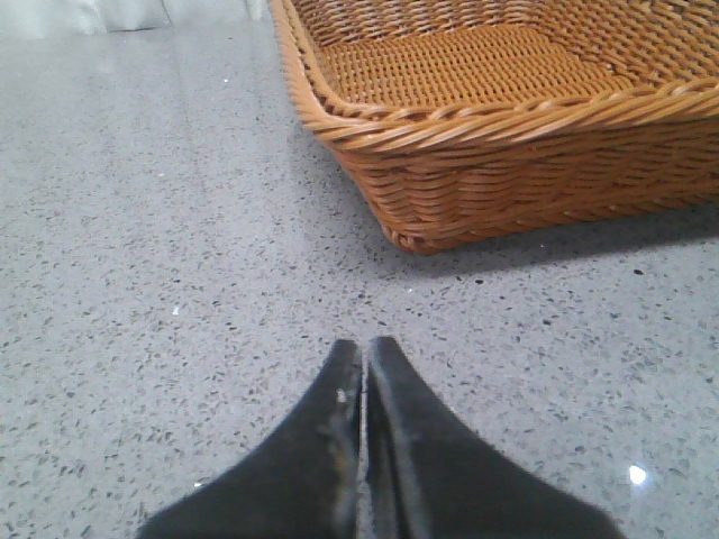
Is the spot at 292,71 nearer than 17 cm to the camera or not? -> No.
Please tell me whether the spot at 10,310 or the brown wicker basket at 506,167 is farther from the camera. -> The spot at 10,310.
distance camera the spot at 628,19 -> 35.1 cm.
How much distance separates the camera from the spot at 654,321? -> 18.7 cm.
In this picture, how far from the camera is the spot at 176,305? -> 20.9 cm.
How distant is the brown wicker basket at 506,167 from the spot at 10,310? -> 19.1 cm.
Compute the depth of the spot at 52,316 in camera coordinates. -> 20.9 cm.
